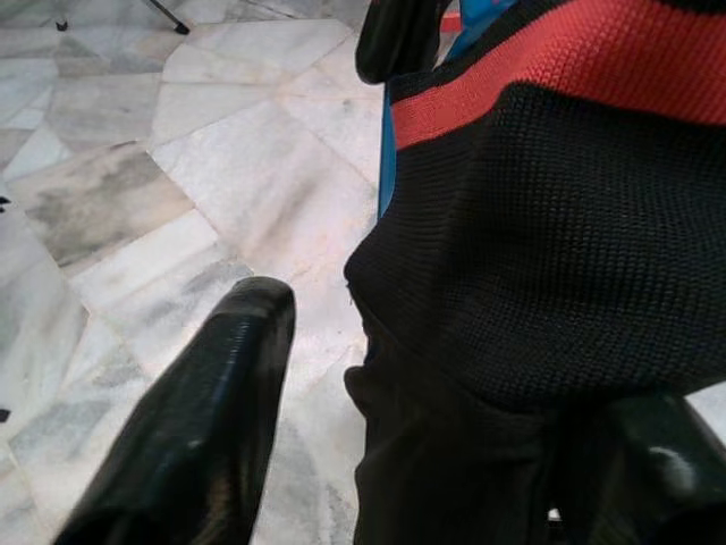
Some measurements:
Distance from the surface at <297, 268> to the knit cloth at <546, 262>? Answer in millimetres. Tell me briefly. Close to 857 millimetres.
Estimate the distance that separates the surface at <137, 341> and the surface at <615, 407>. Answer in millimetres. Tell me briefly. ~958 millimetres
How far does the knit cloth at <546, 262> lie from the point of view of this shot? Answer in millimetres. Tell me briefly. 69 millimetres.
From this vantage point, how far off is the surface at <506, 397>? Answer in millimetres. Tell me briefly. Its depth is about 70 millimetres.
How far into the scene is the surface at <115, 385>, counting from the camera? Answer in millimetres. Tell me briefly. I'd estimate 855 millimetres.
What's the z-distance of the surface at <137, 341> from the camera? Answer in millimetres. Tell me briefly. It's about 885 millimetres away.
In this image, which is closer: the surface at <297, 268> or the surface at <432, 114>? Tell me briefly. the surface at <432, 114>
